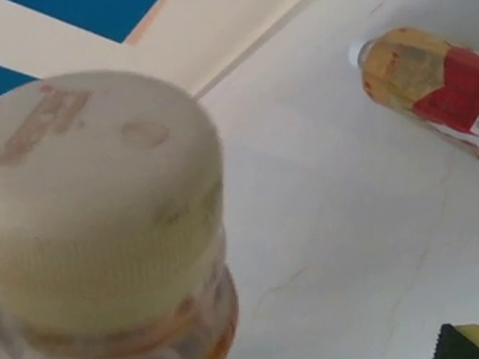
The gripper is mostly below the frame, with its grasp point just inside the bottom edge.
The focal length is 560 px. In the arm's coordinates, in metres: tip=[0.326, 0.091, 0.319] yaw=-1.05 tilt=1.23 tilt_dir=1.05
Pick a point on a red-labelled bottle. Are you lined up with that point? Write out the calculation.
Red-labelled bottle: at (468, 102)
Where the gripper would land, going straight down: right of the picture
Gap right in the picture ≈ -0.064 m
Gap up in the picture ≈ 0.170 m
Picture right, in the arm's axes = (cos(yaw), sin(yaw)) = (cos(-1.05), sin(-1.05)) = (0.498, -0.867)
Picture up, in the arm's axes = (-sin(yaw), cos(yaw)) = (0.867, 0.498)
Move = gap right × picture right + gap up × picture up = -0.064 × (0.498, -0.867) + 0.170 × (0.867, 0.498) = (0.116, 0.140) m
New position = tip + move = (0.326, 0.091) + (0.116, 0.140) = (0.442, 0.231) m
Length of the move = √(0.116² + 0.140²) = 0.182 m
Lined up (within 0.02 m)? 0.182 ≥ 0.02, so no
